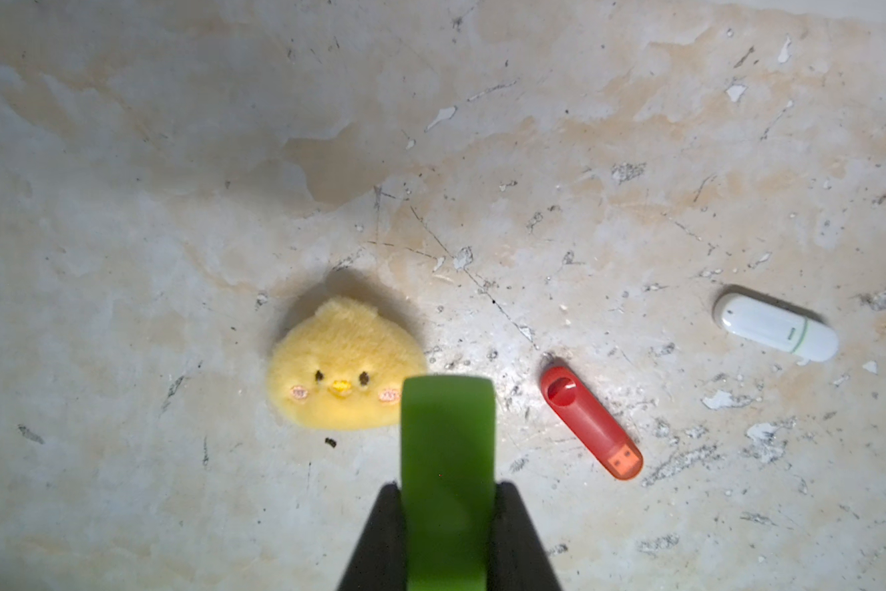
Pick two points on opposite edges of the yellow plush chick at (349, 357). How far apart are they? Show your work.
True size ≈ 4.9 cm
Opposite edges: (313, 427), (376, 309)
Size in the image = √((376 - 313)² + (427 - 309)²) = 134 px
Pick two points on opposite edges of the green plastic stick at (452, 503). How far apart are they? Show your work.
True size ≈ 1.6 cm
Opposite edges: (402, 503), (493, 503)
Size in the image = 493 - 402 = 91 px
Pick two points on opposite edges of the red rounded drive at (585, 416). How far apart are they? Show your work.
True size ≈ 6.5 cm
Opposite edges: (545, 371), (637, 474)
Size in the image = √((637 - 545)² + (474 - 371)²) = 138 px
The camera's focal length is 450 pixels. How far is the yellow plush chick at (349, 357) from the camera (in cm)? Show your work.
Depth = focal length × true size / size in the image = 450 × 4.9 / 134 = 16.5 cm
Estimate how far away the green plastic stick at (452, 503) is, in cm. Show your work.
Depth = focal length × true size / size in the image = 450 × 1.6 / 91 = 7.9 cm
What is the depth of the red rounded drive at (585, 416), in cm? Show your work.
Depth = focal length × true size / size in the image = 450 × 6.5 / 138 = 21.2 cm
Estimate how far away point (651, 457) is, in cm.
21.5
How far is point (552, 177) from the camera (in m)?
0.19
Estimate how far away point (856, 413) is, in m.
0.22
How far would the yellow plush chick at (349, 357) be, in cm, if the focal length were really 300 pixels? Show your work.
Depth = focal length × true size / size in the image = 300 × 4.9 / 134 = 11.0 cm
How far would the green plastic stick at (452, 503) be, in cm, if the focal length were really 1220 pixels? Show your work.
Depth = focal length × true size / size in the image = 1220 × 1.6 / 91 = 21.5 cm
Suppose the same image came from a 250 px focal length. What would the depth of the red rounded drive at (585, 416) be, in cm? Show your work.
Depth = focal length × true size / size in the image = 250 × 6.5 / 138 = 11.8 cm
